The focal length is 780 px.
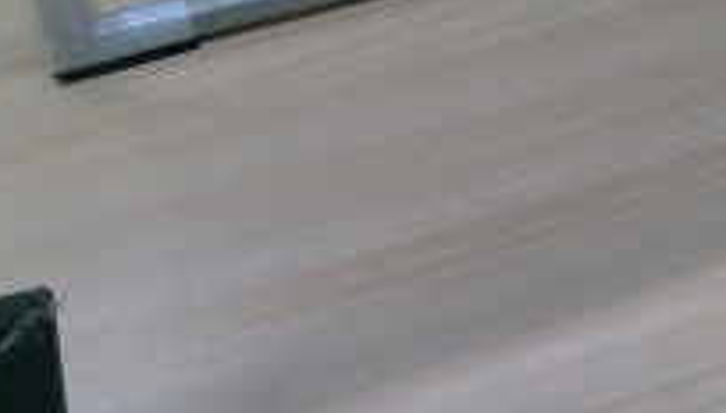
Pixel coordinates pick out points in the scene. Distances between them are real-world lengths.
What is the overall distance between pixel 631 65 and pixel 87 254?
143mm

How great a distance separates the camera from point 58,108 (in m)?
0.20

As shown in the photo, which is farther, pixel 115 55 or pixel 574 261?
pixel 115 55

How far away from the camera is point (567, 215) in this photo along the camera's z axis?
17.4cm

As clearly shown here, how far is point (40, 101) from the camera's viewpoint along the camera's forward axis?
197 millimetres

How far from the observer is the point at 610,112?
0.638 feet

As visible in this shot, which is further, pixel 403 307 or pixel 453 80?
pixel 453 80

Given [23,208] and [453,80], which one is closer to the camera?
[23,208]

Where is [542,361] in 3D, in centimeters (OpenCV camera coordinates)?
(3.6, 3.1, 15.1)

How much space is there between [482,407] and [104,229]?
9.1 cm

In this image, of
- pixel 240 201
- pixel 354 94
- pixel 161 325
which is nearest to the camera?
pixel 161 325

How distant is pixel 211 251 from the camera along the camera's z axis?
0.17 meters

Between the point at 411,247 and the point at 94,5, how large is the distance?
4.67 inches

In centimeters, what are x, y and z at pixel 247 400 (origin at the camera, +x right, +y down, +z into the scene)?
(-2.2, 3.7, 14.6)

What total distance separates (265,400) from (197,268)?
35 millimetres

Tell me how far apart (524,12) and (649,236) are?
7.9 cm

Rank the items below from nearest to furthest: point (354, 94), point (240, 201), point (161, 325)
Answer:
point (161, 325)
point (240, 201)
point (354, 94)

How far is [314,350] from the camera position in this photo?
15.3 centimetres

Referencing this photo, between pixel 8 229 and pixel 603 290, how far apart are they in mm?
130

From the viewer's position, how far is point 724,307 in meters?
0.16

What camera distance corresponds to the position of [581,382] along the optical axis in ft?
0.49

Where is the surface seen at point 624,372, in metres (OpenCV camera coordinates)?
(0.052, 0.033, 0.149)

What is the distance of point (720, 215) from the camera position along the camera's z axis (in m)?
0.17
